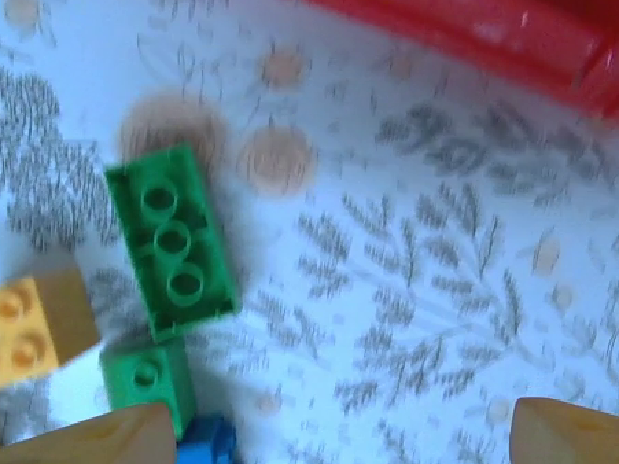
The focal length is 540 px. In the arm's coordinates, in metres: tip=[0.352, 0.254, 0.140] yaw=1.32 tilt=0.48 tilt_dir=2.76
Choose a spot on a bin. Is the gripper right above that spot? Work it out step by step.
Bin: at (540, 18)
Spot straight below the gripper: (319, 324)
Gap right in the picture ≈ 0.076 m
Gap up in the picture ≈ 0.108 m
Picture right, in the arm's axes = (cos(yaw), sin(yaw)) = (cos(1.32), sin(1.32)) = (0.248, 0.969)
Picture up, in the arm's axes = (-sin(yaw), cos(yaw)) = (-0.969, 0.248)
Move = gap right * picture right + gap up * picture up = 0.076 * (0.248, 0.969) + 0.108 * (-0.969, 0.248) = (-0.086, 0.100) m
Goal = tip + move = (0.352, 0.254) + (-0.086, 0.100) = (0.266, 0.354) m
Distance to move = sqrt((-0.086)^2 + 0.100^2) = 0.132 m
Lined up (within 0.02 m)? 0.132 >= 0.02, so no
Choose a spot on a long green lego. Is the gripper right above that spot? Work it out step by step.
Long green lego: at (172, 242)
Spot straight below the gripper: (319, 324)
Gap right in the picture ≈ -0.054 m
Gap up in the picture ≈ 0.035 m
Picture right, in the arm's axes = (cos(yaw), sin(yaw)) = (cos(1.32), sin(1.32)) = (0.248, 0.969)
Picture up, in the arm's axes = (-sin(yaw), cos(yaw)) = (-0.969, 0.248)
Move = gap right * picture right + gap up * picture up = -0.054 * (0.248, 0.969) + 0.035 * (-0.969, 0.248) = (-0.047, -0.044) m
Goal = tip + move = (0.352, 0.254) + (-0.047, -0.044) = (0.305, 0.210) m
Distance to move = sqrt((-0.047)^2 + (-0.044)^2) = 0.064 m
Lined up (within 0.02 m)? 0.064 >= 0.02, so no
